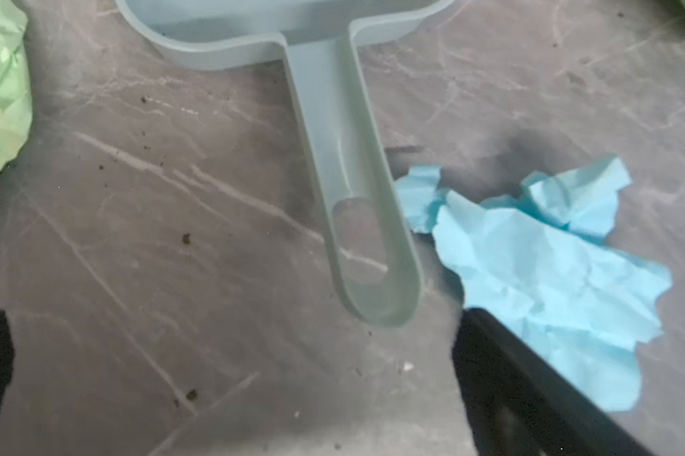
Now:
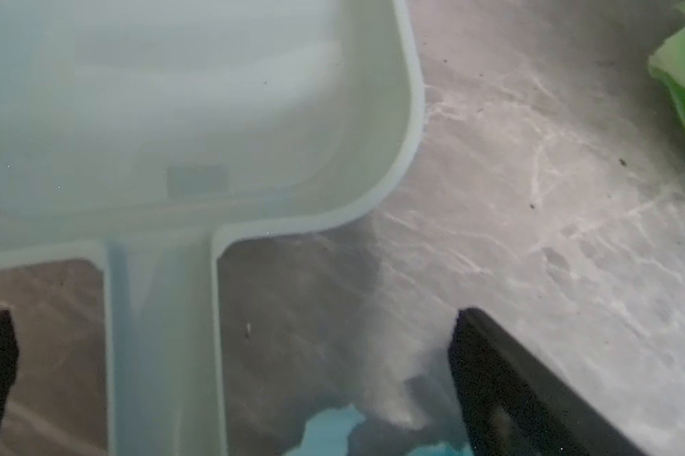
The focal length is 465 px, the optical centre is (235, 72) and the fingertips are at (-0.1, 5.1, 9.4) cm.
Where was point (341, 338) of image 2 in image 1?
[424, 132]
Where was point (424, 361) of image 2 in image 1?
[486, 147]
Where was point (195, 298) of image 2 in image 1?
[344, 68]
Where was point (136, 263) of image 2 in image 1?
[297, 51]
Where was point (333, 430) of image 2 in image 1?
[428, 171]
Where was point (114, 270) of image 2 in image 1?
[284, 52]
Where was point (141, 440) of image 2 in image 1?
[326, 153]
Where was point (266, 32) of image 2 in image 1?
out of view
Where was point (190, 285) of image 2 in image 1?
[340, 60]
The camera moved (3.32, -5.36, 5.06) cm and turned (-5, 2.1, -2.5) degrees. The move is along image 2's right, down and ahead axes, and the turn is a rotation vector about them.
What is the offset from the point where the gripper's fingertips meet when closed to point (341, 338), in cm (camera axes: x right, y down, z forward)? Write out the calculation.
In image 1: (424, 132)
Lens distortion: small
With the camera's turn undone = (424, 132) rotated by (5, -2.1, 2.5) degrees = (401, 98)
Parallax in y = 98 - 338 = -240 px
Pixels from centre = 98 - 72 = 26 px
Depth = (focal length * move down - pixels from centre * move ahead) / parallax = (465 * (-5.36) - 26 * 5.06) / (-240) = (-2492.4 - 131.56) / (-240) = -2623.96 / (-240) = 10.9 cm
Right of the camera ~ 2.5 cm
Down from the camera ~ 5.8 cm
From the fingertips = (right, down, depth) - fingertips = (2.5, 5.8, 10.9) - (-0.1, 5.1, 9.4) = (2.6, 0.7, 1.5) cm
Between the fingers? maybe
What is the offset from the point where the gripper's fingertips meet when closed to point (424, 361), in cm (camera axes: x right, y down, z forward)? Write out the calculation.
In image 1: (486, 147)
Lens distortion: small
With the camera's turn undone = (486, 147) rotated by (5, -2.1, 2.5) degrees = (459, 115)
Parallax in y = 115 - 361 = -246 px
Pixels from centre = 115 - 72 = 43 px
Depth = (focal length * move down - pixels from centre * move ahead) / parallax = (465 * (-5.36) - 43 * 5.06) / (-246) = (-2492.4 - 217.58) / (-246) = -2709.98 / (-246) = 11.0 cm
Right of the camera ~ 4.5 cm
Down from the camera ~ 6.4 cm
From the fingertips = (right, down, depth) - fingertips = (4.5, 6.4, 11.0) - (-0.1, 5.1, 9.4) = (4.6, 1.3, 1.6) cm
Between the fingers? no
